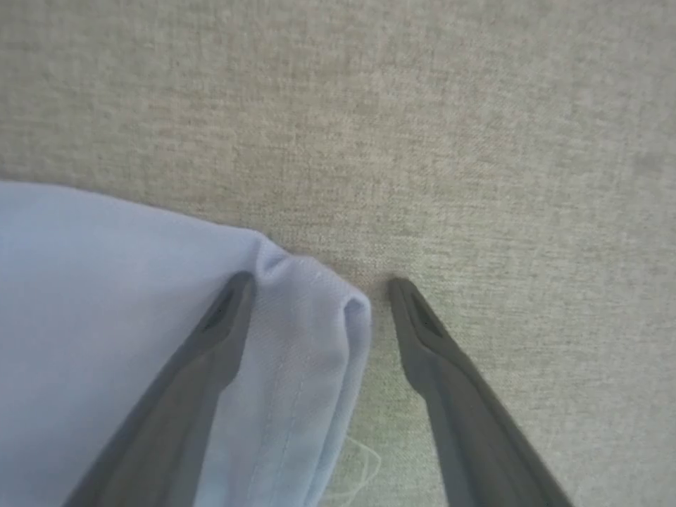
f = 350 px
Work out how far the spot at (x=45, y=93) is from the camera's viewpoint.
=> 2.6 inches
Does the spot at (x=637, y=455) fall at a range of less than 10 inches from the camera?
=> yes
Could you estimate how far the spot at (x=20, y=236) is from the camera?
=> 2.8 inches
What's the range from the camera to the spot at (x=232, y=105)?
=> 3.0 inches
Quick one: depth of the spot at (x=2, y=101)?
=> 2.5 inches
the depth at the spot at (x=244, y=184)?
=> 3.1 inches
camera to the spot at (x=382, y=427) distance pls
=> 4.1 inches
